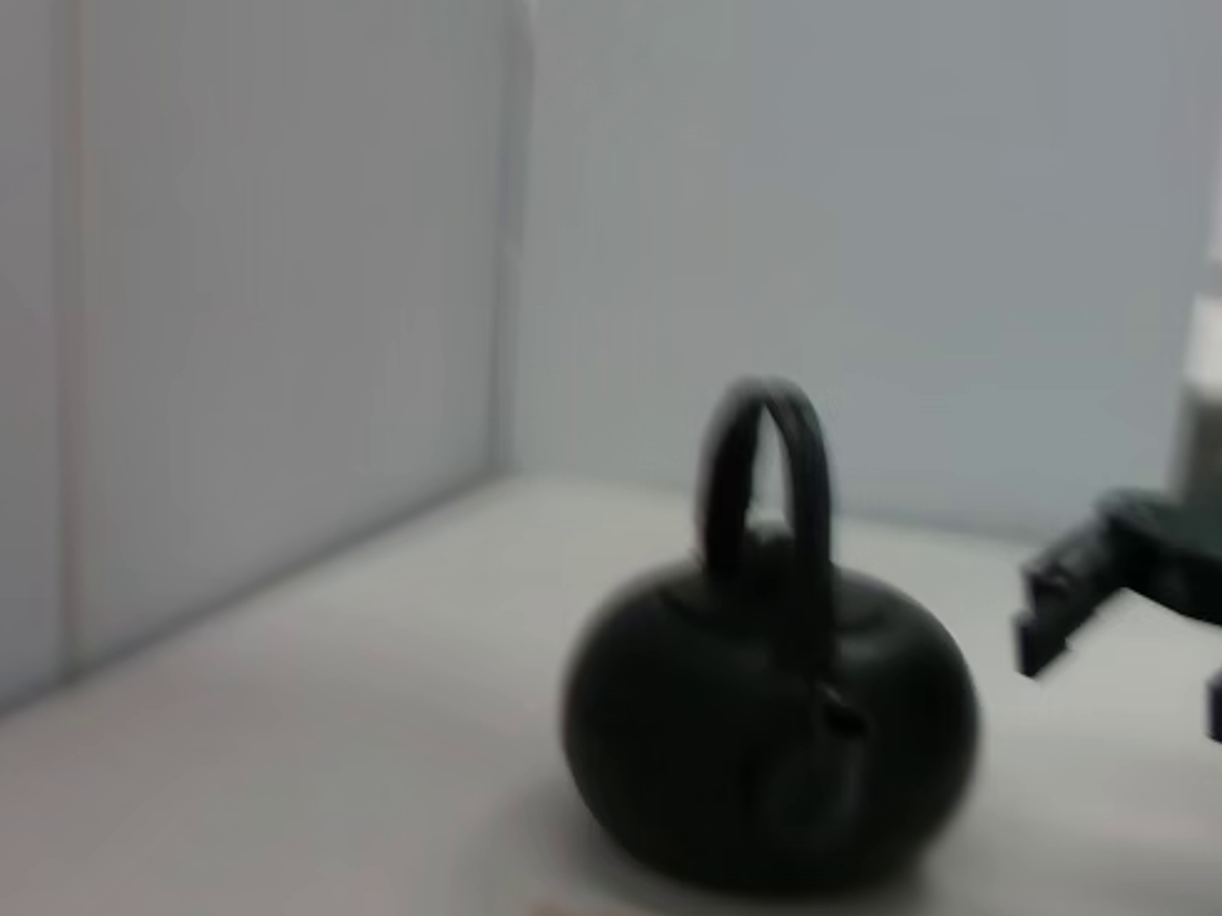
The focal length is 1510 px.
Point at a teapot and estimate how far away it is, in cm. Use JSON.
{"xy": [772, 740], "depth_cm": 42.7}
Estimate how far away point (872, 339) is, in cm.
86.7
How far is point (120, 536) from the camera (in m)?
0.644
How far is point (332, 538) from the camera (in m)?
0.803
